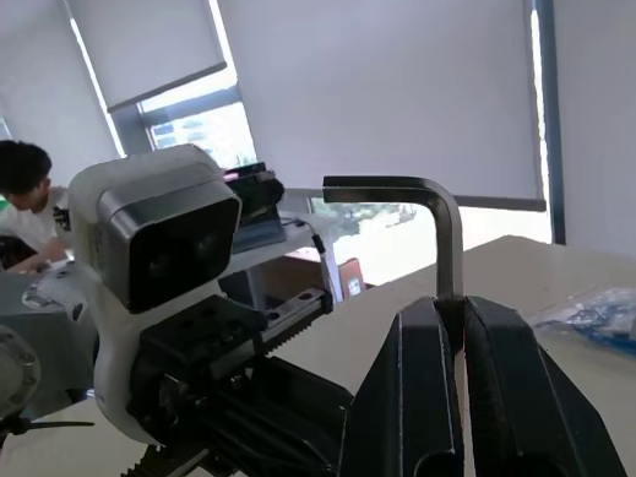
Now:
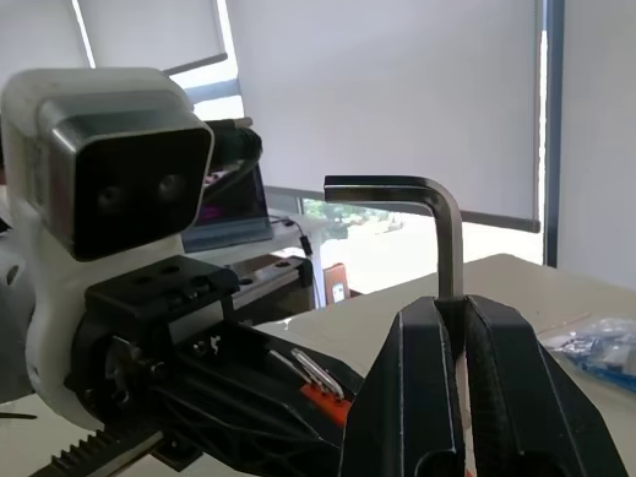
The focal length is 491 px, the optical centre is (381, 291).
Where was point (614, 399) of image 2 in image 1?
[621, 364]
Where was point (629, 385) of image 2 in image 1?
[634, 350]
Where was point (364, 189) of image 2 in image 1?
moved
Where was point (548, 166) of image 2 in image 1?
[549, 144]
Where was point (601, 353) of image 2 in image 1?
[606, 322]
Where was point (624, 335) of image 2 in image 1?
[628, 303]
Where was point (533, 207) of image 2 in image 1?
[537, 187]
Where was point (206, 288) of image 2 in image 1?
moved
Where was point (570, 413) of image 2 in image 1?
on the gripper
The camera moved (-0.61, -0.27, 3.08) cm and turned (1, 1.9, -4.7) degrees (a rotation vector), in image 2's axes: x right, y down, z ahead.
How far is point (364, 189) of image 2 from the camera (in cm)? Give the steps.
In image 1: it moved, so can't triangulate
Estimated depth: about 10.3 cm
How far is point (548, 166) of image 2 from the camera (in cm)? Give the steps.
In image 1: (549, 144)
Lens distortion: small
With the camera's turn undone = (549, 144) rotated by (-1, -1.9, 4.7) degrees = (541, 168)
Disparity in x = 541 - 548 = -7 px, too small to triangulate
Estimated depth: about 93.3 cm
